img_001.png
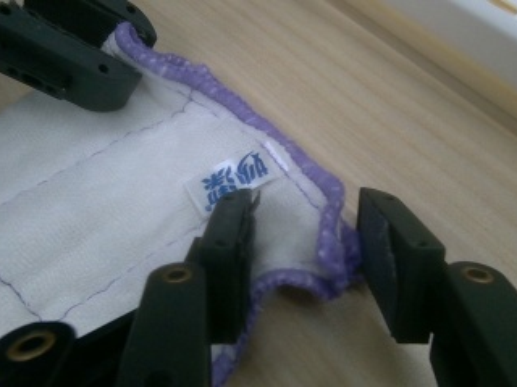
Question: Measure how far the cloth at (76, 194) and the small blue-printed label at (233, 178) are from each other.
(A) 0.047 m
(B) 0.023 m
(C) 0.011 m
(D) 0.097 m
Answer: (A)

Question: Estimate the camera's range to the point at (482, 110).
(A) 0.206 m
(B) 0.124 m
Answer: (B)

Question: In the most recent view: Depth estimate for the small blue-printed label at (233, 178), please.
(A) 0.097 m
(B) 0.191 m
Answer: (A)

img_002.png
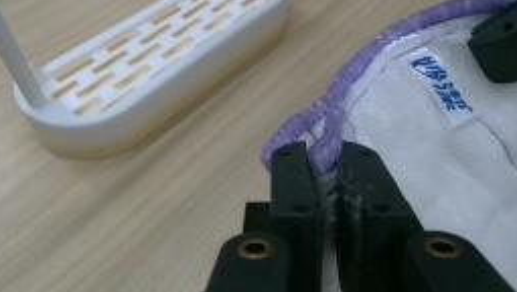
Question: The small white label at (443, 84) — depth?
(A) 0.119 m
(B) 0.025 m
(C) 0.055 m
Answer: (A)

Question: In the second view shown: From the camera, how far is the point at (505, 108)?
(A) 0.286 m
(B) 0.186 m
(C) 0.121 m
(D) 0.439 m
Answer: (C)

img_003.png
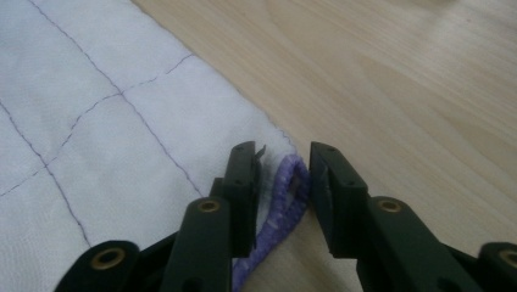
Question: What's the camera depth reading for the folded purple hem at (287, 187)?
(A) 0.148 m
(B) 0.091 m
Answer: (B)

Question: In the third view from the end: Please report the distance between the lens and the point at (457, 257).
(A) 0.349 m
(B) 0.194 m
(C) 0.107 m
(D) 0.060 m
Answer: (C)

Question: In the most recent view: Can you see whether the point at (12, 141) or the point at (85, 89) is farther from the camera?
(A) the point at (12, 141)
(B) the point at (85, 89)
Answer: (B)

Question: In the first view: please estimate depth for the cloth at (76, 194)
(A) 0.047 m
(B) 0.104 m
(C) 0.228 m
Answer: (B)

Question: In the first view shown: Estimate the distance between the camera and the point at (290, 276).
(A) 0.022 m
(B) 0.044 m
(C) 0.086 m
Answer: (C)

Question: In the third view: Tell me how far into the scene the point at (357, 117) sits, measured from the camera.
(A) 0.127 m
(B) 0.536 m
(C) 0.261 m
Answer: (A)

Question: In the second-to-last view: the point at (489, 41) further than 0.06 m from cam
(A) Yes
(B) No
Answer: (A)

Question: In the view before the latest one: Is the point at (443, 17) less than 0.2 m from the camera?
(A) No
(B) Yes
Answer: (B)

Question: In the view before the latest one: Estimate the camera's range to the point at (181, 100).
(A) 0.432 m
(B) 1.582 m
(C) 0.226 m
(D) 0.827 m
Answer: (C)

